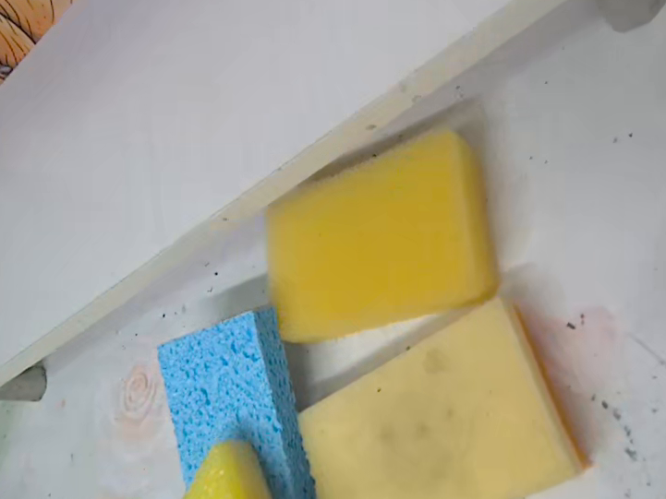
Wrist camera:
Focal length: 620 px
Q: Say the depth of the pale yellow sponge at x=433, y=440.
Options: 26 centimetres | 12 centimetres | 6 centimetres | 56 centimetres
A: 26 centimetres
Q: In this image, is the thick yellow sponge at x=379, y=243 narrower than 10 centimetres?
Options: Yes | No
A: Yes
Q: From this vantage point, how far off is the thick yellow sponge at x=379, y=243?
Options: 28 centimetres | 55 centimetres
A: 28 centimetres
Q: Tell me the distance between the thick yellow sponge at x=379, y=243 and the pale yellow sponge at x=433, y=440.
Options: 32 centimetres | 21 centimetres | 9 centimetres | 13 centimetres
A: 9 centimetres
